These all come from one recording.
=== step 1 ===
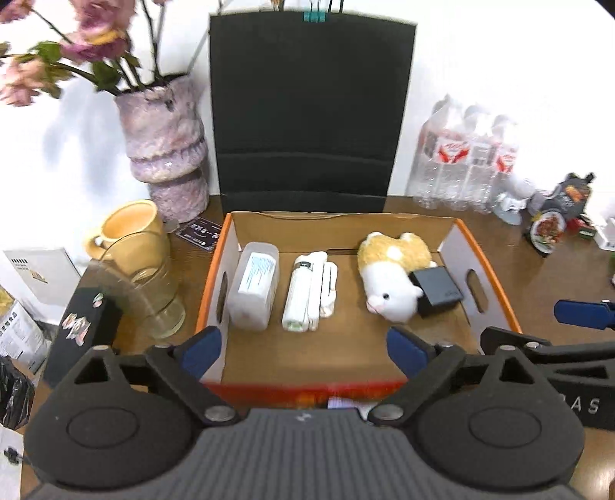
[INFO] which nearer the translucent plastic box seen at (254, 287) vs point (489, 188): translucent plastic box seen at (254, 287)
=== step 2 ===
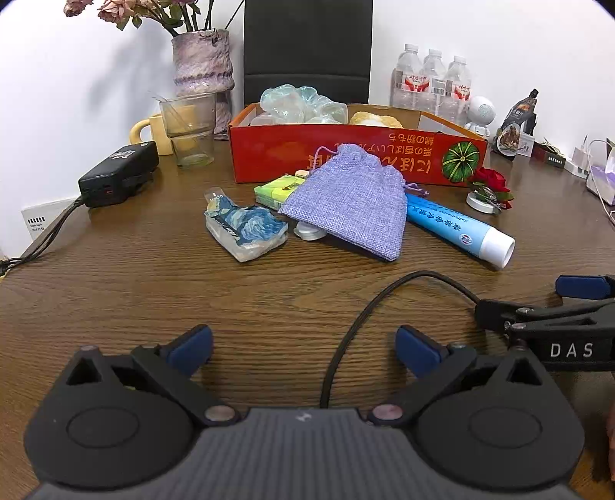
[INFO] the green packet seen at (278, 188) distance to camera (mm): 267
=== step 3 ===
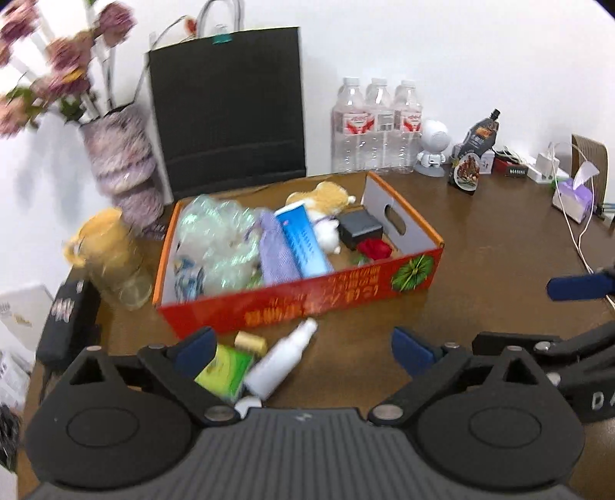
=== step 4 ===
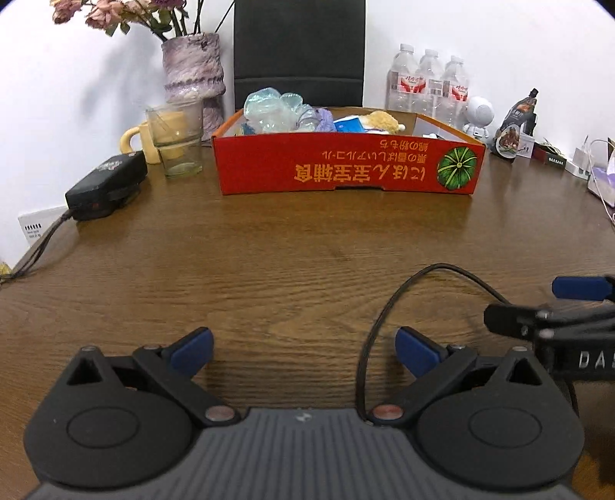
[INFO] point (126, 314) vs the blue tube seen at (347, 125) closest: point (126, 314)
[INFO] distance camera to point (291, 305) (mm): 183
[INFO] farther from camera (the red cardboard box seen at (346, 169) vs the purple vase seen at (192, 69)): purple vase
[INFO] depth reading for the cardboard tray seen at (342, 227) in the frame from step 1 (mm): 381
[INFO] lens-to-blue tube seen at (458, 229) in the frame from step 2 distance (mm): 217
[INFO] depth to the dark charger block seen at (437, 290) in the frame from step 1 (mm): 328
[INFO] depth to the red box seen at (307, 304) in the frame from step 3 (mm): 308
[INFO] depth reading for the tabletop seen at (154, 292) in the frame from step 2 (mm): 182
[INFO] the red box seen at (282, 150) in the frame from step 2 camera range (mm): 302
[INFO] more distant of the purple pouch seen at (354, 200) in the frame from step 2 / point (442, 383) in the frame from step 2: purple pouch seen at (354, 200) in the frame from step 2
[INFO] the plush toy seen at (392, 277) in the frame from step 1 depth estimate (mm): 320
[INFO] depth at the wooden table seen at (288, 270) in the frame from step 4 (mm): 212
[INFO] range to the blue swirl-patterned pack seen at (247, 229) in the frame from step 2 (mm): 218
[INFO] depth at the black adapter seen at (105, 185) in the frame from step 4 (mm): 275
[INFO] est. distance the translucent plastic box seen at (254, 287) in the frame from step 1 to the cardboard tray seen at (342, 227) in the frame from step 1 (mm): 157
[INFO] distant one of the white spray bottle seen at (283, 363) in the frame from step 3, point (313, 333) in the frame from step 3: point (313, 333) in the frame from step 3
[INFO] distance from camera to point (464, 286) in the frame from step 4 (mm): 195
